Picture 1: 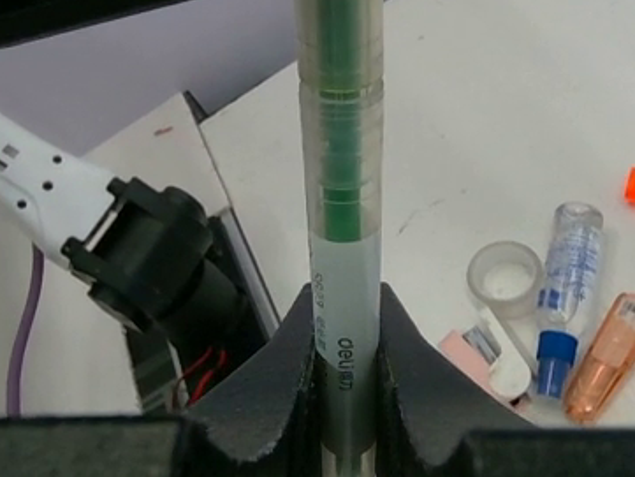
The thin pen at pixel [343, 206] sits 8.9 centimeters from the camera.
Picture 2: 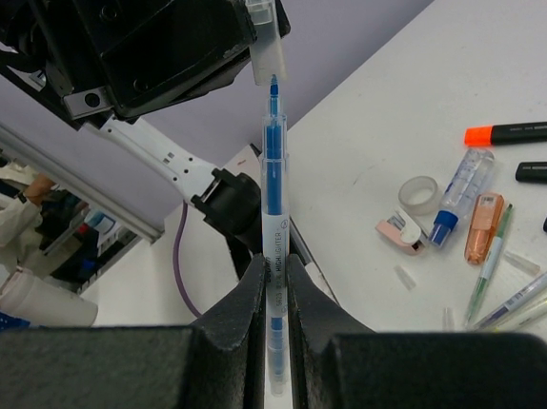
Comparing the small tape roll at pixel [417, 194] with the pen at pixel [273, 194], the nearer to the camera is the pen.
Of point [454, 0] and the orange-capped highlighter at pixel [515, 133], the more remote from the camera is point [454, 0].
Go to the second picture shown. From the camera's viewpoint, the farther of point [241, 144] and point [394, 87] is point [241, 144].
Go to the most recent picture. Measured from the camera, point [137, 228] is 83.9 centimeters away.
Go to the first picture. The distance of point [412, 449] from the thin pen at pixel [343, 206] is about 3.3 centimeters.
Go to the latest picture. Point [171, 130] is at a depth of 77.4 centimeters.
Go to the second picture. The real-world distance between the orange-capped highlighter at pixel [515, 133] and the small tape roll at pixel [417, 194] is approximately 13.0 centimeters.
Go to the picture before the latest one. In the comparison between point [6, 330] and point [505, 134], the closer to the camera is point [505, 134].
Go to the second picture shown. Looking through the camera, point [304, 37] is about 74.3 centimeters away.
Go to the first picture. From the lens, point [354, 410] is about 11.0 centimeters away.
